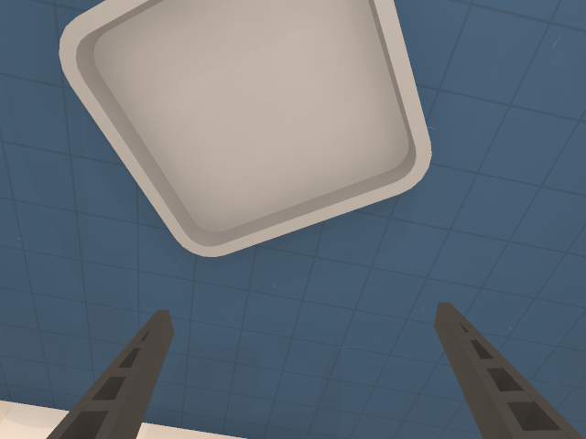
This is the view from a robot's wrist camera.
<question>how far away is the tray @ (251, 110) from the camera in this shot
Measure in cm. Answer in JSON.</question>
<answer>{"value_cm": 20.8}</answer>
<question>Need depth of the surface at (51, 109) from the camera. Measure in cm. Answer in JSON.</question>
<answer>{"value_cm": 21.5}</answer>
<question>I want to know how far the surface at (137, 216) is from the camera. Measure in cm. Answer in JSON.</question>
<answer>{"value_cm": 24.9}</answer>
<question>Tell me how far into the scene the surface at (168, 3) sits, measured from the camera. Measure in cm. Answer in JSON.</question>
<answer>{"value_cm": 18.4}</answer>
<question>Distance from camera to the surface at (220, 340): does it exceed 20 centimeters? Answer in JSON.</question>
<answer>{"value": true}</answer>
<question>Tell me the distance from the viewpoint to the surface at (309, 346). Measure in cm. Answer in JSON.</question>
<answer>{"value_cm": 30.3}</answer>
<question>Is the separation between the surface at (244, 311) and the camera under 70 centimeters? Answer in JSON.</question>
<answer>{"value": true}</answer>
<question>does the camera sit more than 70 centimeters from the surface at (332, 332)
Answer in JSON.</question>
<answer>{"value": false}</answer>
